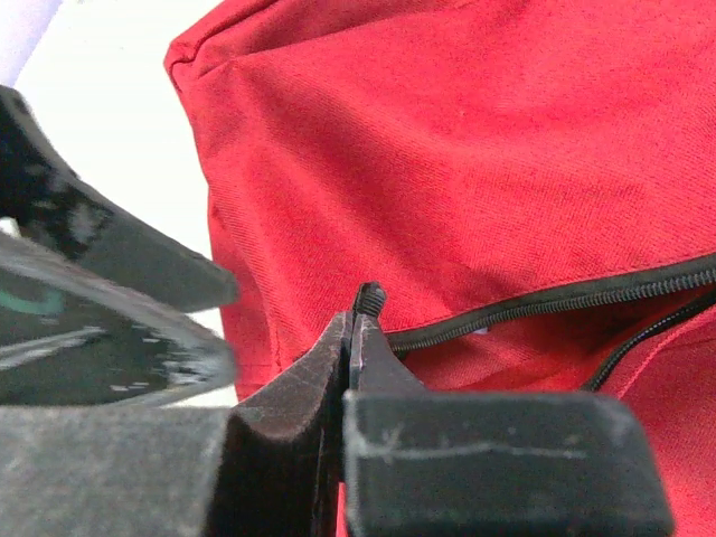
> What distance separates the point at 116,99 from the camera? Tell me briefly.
In this image, the depth of the point at 116,99 is roughly 410 mm.
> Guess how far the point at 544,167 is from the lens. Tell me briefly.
The point at 544,167 lies at roughly 174 mm from the camera.
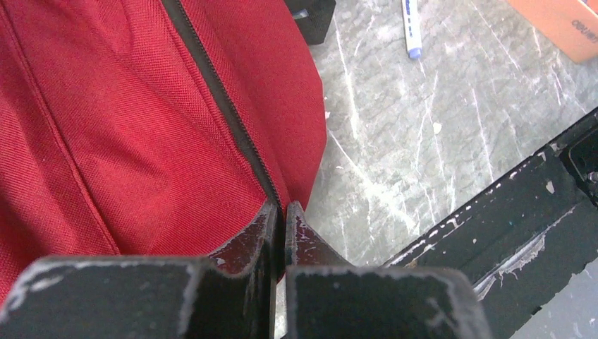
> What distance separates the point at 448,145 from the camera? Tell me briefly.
In this image, the depth of the point at 448,145 is roughly 281 mm.
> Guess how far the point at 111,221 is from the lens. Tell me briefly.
The point at 111,221 lies at roughly 178 mm from the camera.
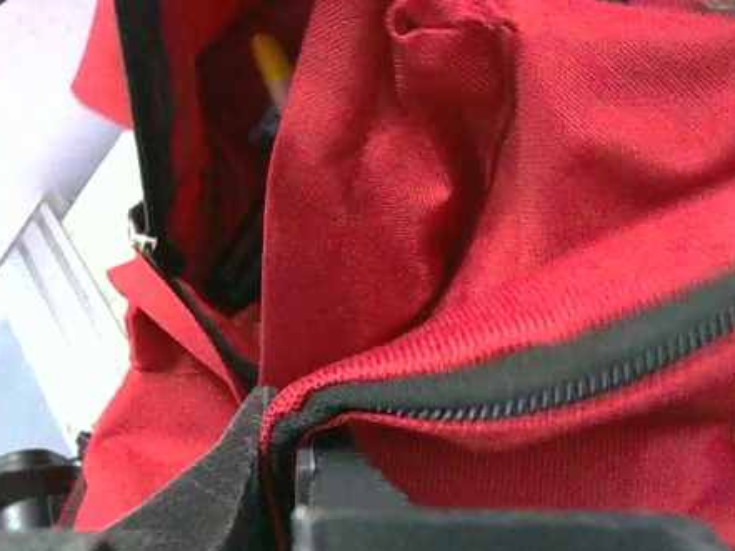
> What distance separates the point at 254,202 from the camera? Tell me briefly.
In this image, the depth of the point at 254,202 is roughly 223 mm.
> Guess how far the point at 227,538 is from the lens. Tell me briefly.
The point at 227,538 lies at roughly 72 mm from the camera.
